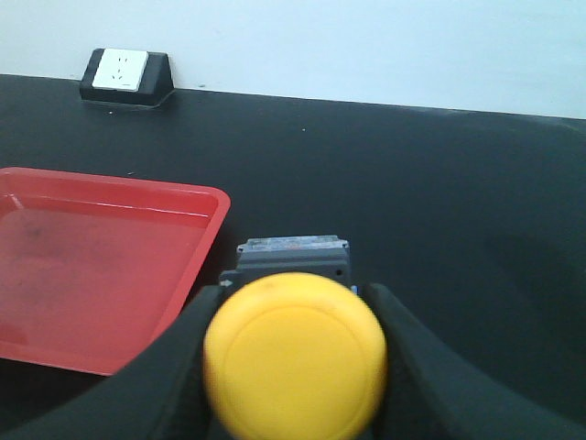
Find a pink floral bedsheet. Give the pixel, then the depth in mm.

Pink floral bedsheet not found.

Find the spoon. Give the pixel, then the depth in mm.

Not in view.

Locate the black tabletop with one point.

(x=439, y=183)

